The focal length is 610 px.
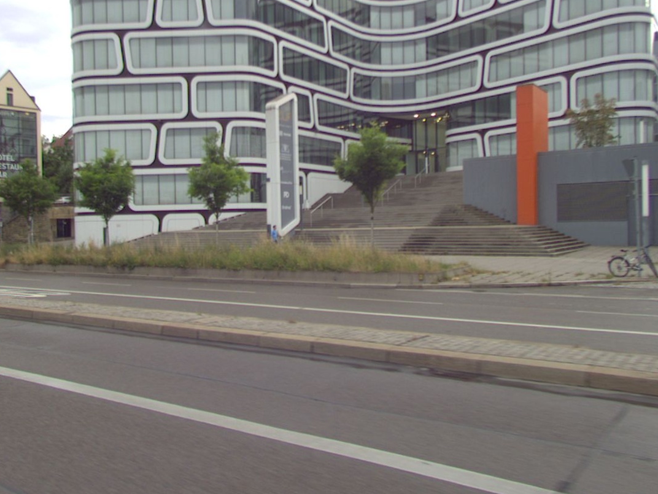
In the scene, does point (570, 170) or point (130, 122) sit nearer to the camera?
point (570, 170)

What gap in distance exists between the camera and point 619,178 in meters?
36.9

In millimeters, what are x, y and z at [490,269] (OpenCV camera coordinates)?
(6242, 844, 25184)

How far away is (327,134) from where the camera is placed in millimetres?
57029

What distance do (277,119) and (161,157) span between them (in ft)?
44.8

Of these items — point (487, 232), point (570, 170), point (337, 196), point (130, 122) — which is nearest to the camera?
point (487, 232)

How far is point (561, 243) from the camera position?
112ft

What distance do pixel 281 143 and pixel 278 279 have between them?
16.8 meters

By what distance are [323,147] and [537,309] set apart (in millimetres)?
43118

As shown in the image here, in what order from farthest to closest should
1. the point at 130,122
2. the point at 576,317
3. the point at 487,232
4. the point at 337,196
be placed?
the point at 337,196
the point at 130,122
the point at 487,232
the point at 576,317

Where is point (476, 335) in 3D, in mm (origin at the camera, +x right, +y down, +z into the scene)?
(2273, 1351, 10068)

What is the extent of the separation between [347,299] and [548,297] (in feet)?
17.7

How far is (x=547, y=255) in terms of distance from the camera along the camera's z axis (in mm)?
29714

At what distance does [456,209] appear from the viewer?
127 ft

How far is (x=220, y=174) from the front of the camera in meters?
26.3

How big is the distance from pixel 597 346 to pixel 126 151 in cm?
4368

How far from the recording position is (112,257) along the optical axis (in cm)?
3171

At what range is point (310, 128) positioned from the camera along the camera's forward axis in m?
54.7

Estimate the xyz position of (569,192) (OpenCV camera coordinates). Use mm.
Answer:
(13999, -3185, 38261)

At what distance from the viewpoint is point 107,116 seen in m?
46.7

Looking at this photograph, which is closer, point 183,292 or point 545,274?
point 183,292

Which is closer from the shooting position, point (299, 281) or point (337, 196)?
point (299, 281)

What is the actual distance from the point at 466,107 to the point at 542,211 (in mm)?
23446
